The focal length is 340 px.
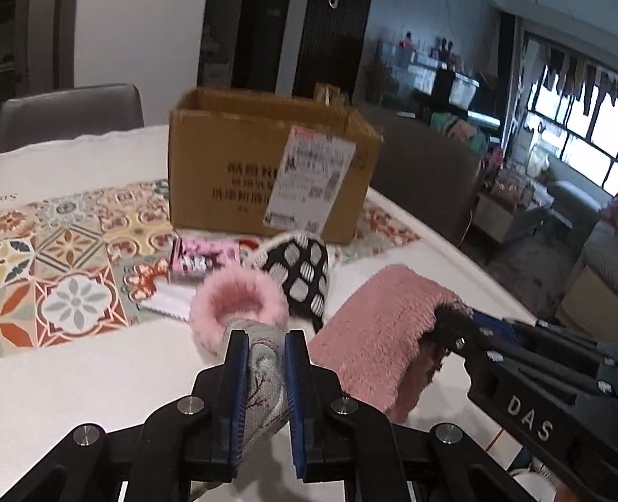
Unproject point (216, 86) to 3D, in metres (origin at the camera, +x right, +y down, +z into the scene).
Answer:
(-0.973, -1.828, 3.378)

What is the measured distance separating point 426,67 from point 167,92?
2.947m

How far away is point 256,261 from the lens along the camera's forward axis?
1.001 feet

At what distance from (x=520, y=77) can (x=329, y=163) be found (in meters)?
5.189

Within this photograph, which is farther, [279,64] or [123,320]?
[279,64]

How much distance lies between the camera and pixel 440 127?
4.592 ft

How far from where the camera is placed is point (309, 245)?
341 millimetres

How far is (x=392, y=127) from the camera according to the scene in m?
0.683

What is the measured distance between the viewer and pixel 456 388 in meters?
0.291

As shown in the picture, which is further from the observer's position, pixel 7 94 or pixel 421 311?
pixel 7 94

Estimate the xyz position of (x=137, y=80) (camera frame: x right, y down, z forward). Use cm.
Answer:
(-74.5, -77.2, 125.6)

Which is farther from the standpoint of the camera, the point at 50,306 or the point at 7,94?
the point at 7,94

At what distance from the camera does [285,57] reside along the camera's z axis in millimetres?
2598

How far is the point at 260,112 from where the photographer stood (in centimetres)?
46.1

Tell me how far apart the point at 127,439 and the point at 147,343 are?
0.225 m

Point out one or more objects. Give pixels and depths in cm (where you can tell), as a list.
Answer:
- small pink printed packet (204,260): 32.2 cm
- grey floral pouch (265,368)
- fluffy pink ring (240,307)

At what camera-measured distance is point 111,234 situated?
36.4cm

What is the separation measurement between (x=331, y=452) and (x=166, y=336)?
0.246m
